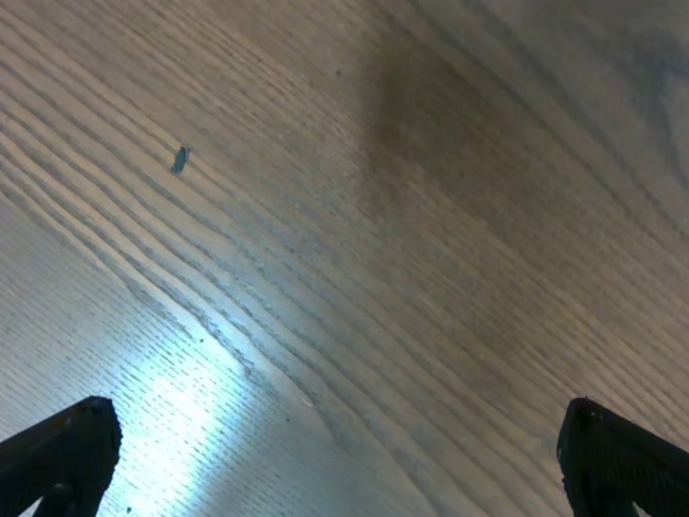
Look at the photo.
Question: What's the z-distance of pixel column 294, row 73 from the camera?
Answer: 24.0 cm.

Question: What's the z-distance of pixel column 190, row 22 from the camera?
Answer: 23.6 cm.

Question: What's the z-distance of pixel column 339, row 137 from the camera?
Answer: 24.3 cm.

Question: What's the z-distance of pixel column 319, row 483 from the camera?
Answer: 26.3 cm.

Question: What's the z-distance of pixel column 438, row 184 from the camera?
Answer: 24.7 cm.

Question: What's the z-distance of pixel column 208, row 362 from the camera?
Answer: 25.4 cm.

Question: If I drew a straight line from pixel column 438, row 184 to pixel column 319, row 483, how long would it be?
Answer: 17.9 cm.

